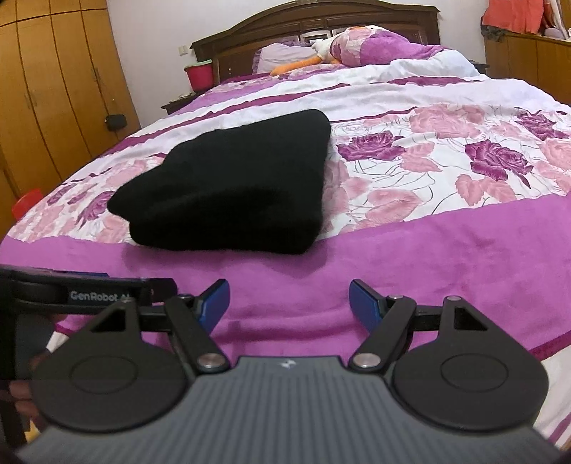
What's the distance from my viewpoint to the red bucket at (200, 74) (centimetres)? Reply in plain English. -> In this image, the depth of the red bucket at (200, 74) is roughly 191.7 cm.
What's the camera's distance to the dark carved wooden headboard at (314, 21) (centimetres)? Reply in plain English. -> The dark carved wooden headboard at (314, 21) has a depth from the camera of 171.1 cm.
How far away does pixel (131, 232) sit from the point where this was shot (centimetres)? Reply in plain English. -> The depth of pixel (131, 232) is 23.4 cm.
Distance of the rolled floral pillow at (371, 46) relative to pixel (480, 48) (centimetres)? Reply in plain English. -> The distance from pixel (480, 48) to the rolled floral pillow at (371, 46) is 169.4 cm.
